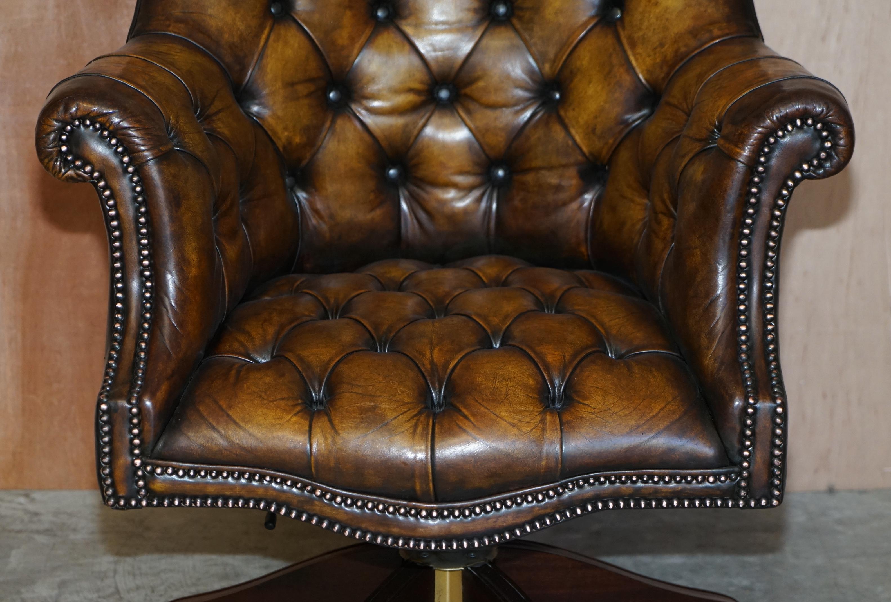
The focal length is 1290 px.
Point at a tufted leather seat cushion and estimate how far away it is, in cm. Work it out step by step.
Position in the image: (445, 380)
Edges: (186, 389), (690, 380)
Apparent span = sqrt((690 - 186)^2 + (389 - 380)^2) = 504 px
Real span ≈ 46.1 cm
Depth = focal length * real span / apparent span = 1290 * 46.1 / 504 = 118.0 cm
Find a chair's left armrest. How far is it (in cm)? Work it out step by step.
Position in the image: (742, 232)
Edges: (742, 495), (749, 39)
Apparent span = sqrt((749 - 742)^2 + (495 - 39)^2) = 456 px
Real span ≈ 41.7 cm
Depth = focal length * real span / apparent span = 1290 * 41.7 / 456 = 118.0 cm
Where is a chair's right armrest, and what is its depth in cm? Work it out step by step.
Position in the image: (164, 223)
Edges: (135, 505), (171, 38)
Apparent span = sqrt((171 - 135)^2 + (505 - 38)^2) = 468 px
Real span ≈ 43.2 cm
Depth = focal length * real span / apparent span = 1290 * 43.2 / 468 = 119.1 cm
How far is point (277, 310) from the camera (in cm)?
129.8
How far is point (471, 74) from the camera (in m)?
1.55
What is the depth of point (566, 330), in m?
1.24
